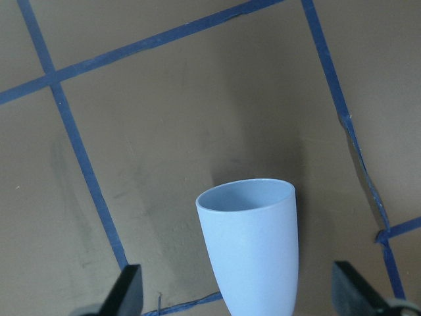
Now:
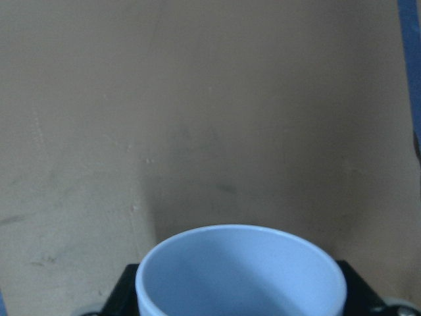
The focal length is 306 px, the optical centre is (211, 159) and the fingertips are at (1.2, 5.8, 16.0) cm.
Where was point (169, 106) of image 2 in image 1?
[196, 120]
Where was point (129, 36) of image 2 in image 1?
[169, 86]
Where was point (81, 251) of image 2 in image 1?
[160, 207]
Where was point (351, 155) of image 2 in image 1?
[302, 131]
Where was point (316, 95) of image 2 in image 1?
[276, 100]
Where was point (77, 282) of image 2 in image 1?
[160, 224]
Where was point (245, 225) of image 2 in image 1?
[247, 179]
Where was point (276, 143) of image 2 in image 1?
[258, 131]
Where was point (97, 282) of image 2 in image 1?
[171, 223]
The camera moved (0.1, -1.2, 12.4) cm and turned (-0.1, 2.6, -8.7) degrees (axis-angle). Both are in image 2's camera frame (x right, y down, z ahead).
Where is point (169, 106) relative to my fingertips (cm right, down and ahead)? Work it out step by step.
Same point in image 1: (196, 120)
Lens distortion: small, but the shift is too small to rely on once the turn is undone
Depth by eye ≈ 15.3 cm
Right of the camera = (x − centre x) × depth / focal length = (169 − 211) × 15.3 / 306 = -2.1 cm
Down from the camera = (y − centre y) × depth / focal length = (106 − 159) × 15.3 / 306 = -2.7 cm
Offset = (right, down, depth) − fingertips = (-2.1, -2.7, 15.3) − (1.2, 5.8, 16.0) = (-3.3, -8.5, -0.7) cm
Would closing now pinch that exact spot? no
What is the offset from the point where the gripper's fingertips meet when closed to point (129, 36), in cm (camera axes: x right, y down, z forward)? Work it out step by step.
Same point in image 1: (169, 86)
Lens distortion: small
Corrected for the turn = (169, 86) rotated by (0.1, -2.6, 8.7) degrees = (166, 78)
Shift in y = 78 − 36 = 42 px
Pixels from centre = 78 − 159 = -81 px
Depth = (focal length × move down − pixels from centre × move ahead) / shift = (306 × (-1.2) − (-81) × 12.4) / 42 = (-367.2 − (-1004.4)) / 42 = 637.2 / 42 = 15.2 cm
Right of the camera = (x − centre x) × depth / focal length = (129 − 211) × 15.2 / 306 = -4.1 cm
Down from the camera = (y − centre y) × depth / focal length = (36 − 159) × 15.2 / 306 = -6.1 cm
Offset = (right, down, depth) − fingertips = (-4.1, -6.1, 15.2) − (1.2, 5.8, 16.0) = (-5.3, -11.9, -0.8) cm
Would closing now pinch that exact spot? no
